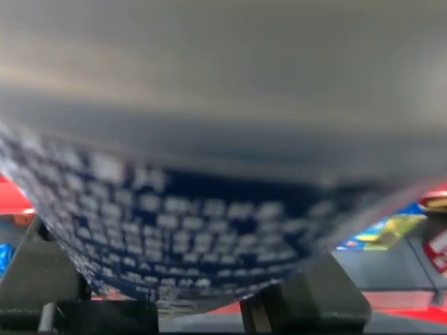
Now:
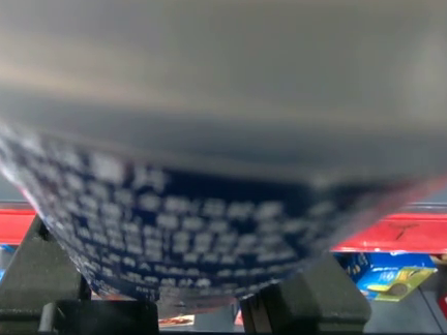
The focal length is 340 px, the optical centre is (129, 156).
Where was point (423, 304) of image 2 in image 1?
[410, 251]
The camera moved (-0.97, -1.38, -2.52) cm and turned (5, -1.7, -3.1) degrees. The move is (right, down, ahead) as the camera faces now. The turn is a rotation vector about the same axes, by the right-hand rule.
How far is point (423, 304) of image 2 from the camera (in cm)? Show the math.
Same point in image 1: (410, 251)
Lens distortion: small
With the camera's turn undone = (410, 251) rotated by (-5, 1.7, 3.1) degrees = (430, 303)
Disparity in x = 430 - 423 = 7 px, too small to triangulate
Depth by eye: about 65.4 cm
